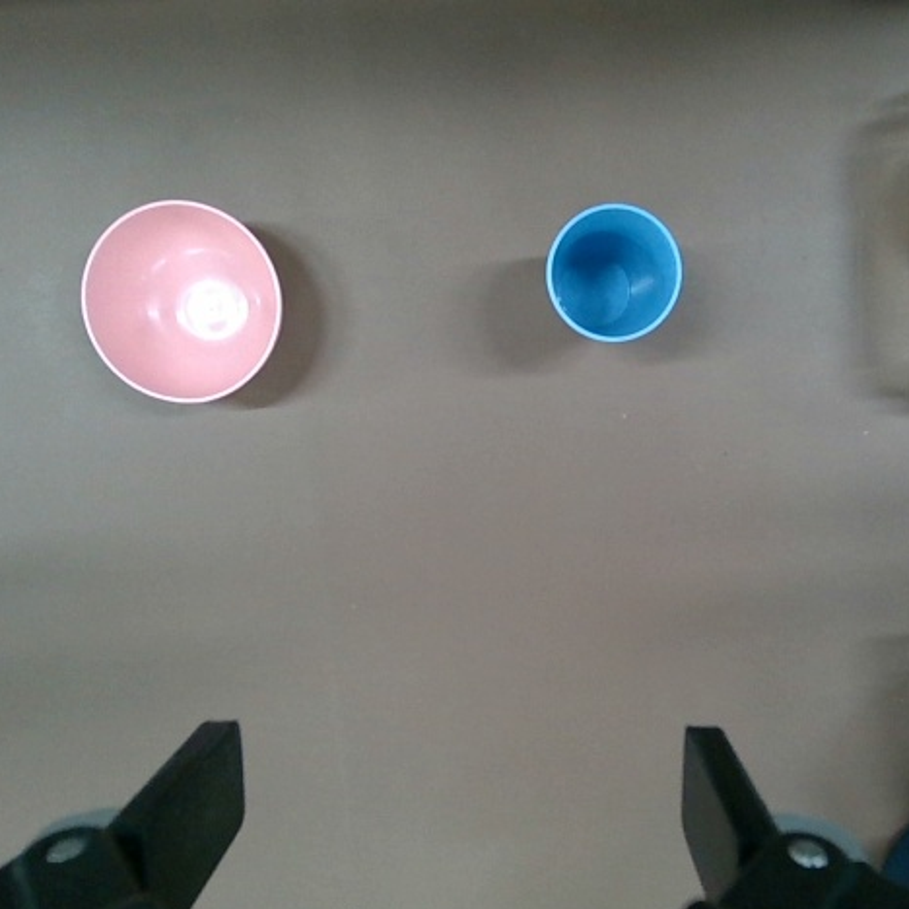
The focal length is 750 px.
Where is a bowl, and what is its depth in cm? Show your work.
Location: (179, 282)
Edge pixels: (181, 201), (181, 403)
Size in the image = 403 - 201 = 202 px
Real size: about 13.8 cm
Distance from the camera = focal length * real size / size in the image = 750 * 13.8 / 202 = 51.2 cm
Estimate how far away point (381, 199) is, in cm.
55.6
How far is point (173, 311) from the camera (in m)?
0.551
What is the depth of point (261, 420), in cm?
57.5
